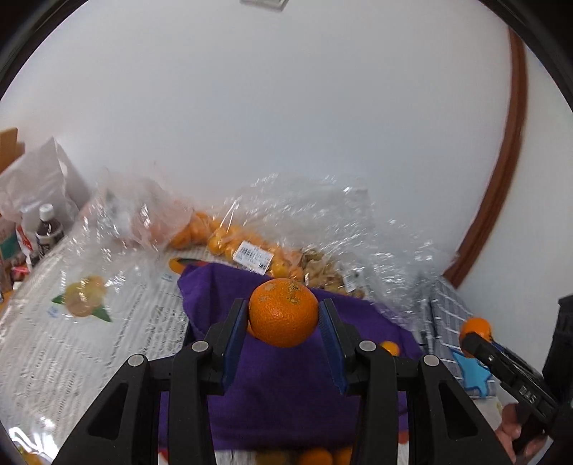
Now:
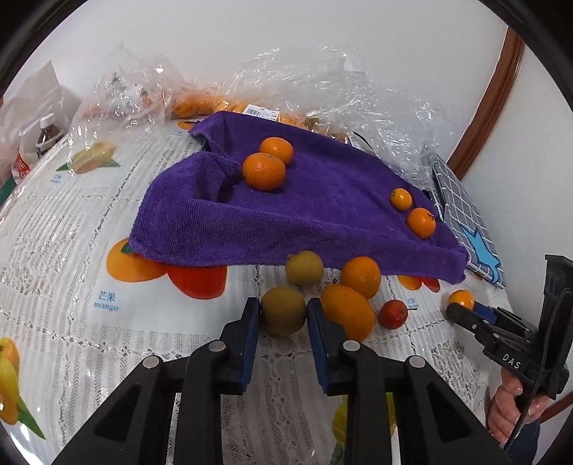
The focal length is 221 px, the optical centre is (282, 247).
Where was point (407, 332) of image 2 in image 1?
out of view
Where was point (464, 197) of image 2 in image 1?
[461, 313]
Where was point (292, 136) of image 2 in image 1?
hidden
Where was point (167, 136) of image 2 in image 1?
[157, 282]
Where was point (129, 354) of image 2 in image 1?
out of view
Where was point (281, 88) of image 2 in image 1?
[278, 221]
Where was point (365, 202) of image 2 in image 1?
hidden
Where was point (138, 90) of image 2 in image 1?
[128, 221]
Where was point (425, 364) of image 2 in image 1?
on the gripper
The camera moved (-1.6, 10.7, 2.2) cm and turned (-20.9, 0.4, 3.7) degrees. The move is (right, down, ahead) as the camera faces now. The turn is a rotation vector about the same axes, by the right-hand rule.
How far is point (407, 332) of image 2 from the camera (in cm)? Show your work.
Same point in image 1: out of view, so can't triangulate
Estimated depth ≈ 15.7 cm
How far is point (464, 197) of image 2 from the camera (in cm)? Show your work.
Same point in image 1: (461, 313)
Lens distortion: too large to triangulate
Estimated depth ≈ 39.8 cm
